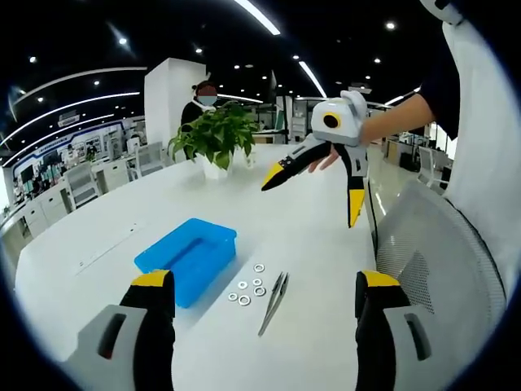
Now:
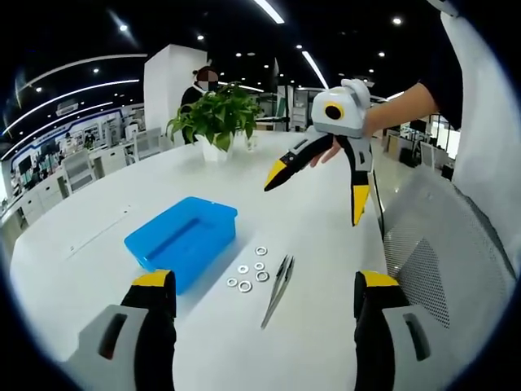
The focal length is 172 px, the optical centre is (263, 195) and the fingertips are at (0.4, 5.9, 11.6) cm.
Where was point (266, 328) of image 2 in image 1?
[263, 336]
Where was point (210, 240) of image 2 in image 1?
[212, 259]
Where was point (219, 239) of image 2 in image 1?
[220, 258]
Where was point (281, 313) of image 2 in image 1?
[277, 323]
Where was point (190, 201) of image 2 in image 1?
[193, 222]
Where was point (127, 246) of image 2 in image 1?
[137, 265]
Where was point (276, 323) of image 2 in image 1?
[273, 332]
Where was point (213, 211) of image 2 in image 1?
[215, 232]
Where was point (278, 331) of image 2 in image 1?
[276, 340]
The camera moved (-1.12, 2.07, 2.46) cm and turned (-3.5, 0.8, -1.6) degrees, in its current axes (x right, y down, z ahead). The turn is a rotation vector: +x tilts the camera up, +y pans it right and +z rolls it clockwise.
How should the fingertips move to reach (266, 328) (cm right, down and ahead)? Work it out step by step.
Match in image 1: (263, 336)
Lens distortion: too large to triangulate
Depth ≈ 15.2 cm
Right of the camera ≈ 0.3 cm
Down from the camera ≈ 15.0 cm
From the fingertips = (right, down, depth) − fingertips = (0.3, 15.0, 15.2) − (0.4, 5.9, 11.6) = (-0.1, 9.1, 3.6) cm
Between the fingers? no
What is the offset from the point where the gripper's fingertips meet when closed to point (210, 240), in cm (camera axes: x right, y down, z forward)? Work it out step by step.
Match in image 1: (212, 259)
Lens distortion: small
Without the rotation = (212, 259) rotated by (3.5, -0.8, 1.6) degrees = (209, 246)
Shift in y = 246 − 240 = 6 px, too small to triangulate
Depth ≈ 23.1 cm
Right of the camera ≈ -7.6 cm
Down from the camera ≈ 6.4 cm
From the fingertips = (right, down, depth) − fingertips = (-7.6, 6.4, 23.1) − (0.4, 5.9, 11.6) = (-8.0, 0.5, 11.5) cm
Between the fingers? no
